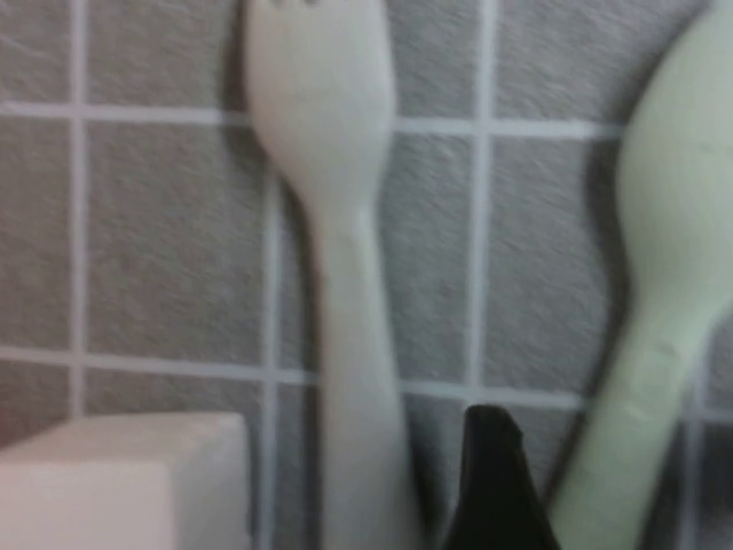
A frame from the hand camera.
The distance between the lens and the spot at 45,68 is 16.0 centimetres.
Between the spot at 233,367 and the spot at 227,55, the distance is 6.8 centimetres.
From the viewpoint of this photo, the spot at 259,146 is 14.9 centimetres away.
The spot at 360,328 lies at roughly 13.9 centimetres from the camera.
The camera is separated from the spot at 233,367 by 15.3 centimetres.
The range from the camera to the spot at 227,55 is 14.9 centimetres.
